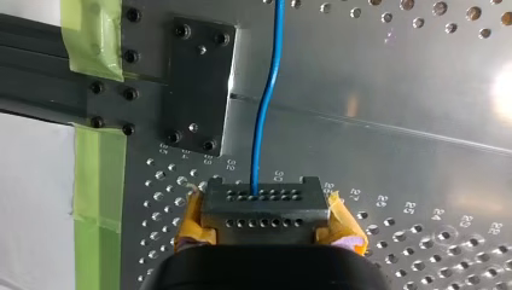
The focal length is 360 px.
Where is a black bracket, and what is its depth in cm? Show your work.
Position in the image: (195, 100)
Edge pixels: (188, 149), (206, 22)
Apparent span = √((206 − 188)² + (149 − 22)²) = 128 px
Real span ≈ 9.8 cm
Distance = focal length × real span / apparent span = 360 × 9.8 / 128 = 27.6 cm
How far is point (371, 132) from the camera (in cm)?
26.1
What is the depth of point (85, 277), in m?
0.369
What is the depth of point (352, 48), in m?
0.248
